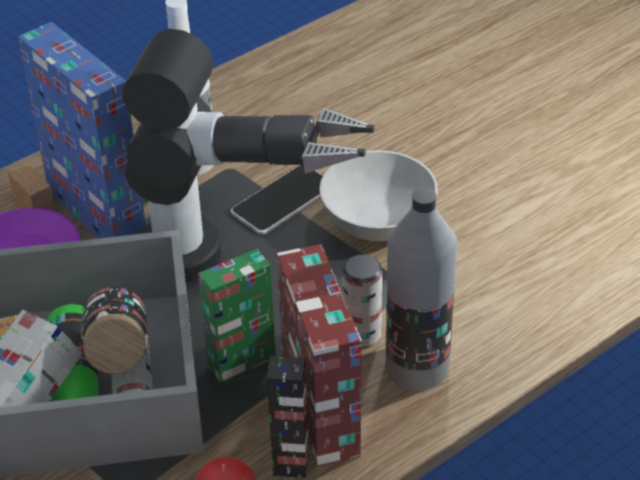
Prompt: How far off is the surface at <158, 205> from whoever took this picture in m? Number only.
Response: 2.03

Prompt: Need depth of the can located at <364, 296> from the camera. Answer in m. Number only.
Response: 1.93

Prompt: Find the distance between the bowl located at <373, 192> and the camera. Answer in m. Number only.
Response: 2.22

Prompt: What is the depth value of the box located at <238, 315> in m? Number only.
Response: 1.89

